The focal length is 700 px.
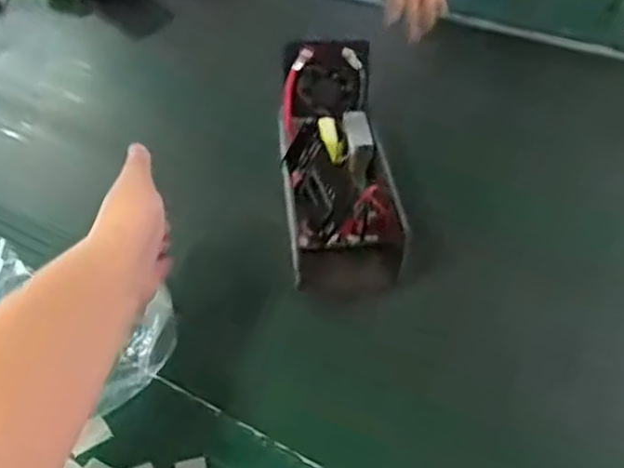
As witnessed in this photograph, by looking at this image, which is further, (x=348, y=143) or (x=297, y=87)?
(x=297, y=87)

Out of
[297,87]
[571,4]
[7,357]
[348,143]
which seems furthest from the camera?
[571,4]

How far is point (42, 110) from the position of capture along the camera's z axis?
3.934 feet

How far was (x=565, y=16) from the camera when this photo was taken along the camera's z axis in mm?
1288

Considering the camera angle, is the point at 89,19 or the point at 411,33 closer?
the point at 411,33

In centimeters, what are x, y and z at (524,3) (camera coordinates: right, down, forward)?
(40.4, -43.8, 137.9)

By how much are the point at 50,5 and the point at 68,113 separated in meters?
0.187

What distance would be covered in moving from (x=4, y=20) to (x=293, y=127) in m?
0.718

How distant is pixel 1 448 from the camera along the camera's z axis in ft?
1.103

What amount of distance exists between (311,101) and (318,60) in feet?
0.157

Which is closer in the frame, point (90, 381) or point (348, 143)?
point (90, 381)

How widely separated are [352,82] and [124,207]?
408 mm

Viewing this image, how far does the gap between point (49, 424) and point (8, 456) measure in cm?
2.9

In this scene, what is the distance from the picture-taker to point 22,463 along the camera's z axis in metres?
0.342

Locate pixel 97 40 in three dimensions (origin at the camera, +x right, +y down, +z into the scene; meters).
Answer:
(-0.368, -0.330, 1.194)

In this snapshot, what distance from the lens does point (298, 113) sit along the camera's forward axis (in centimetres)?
83.8

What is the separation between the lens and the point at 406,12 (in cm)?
95.5

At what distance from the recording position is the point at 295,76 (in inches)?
32.52

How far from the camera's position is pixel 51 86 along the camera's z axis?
1.186 m

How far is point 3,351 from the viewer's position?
0.367 metres

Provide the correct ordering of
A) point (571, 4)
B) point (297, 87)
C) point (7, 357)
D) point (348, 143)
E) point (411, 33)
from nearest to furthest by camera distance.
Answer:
1. point (7, 357)
2. point (348, 143)
3. point (297, 87)
4. point (411, 33)
5. point (571, 4)

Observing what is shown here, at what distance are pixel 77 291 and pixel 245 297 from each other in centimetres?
44.2

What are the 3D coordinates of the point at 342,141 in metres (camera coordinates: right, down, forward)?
(0.032, -0.099, 0.764)
